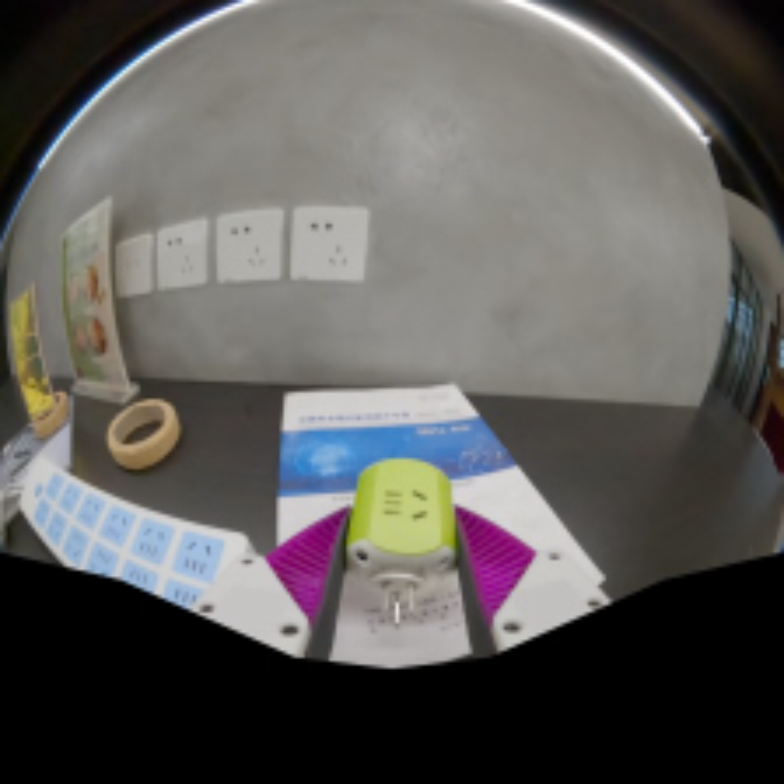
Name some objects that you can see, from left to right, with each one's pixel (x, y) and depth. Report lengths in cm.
1. white wall socket: [183, 246], 29.2 cm
2. white wall socket: [250, 243], 30.5 cm
3. white wall socket: [327, 243], 31.6 cm
4. blue and white booklet: [330, 439], 28.5 cm

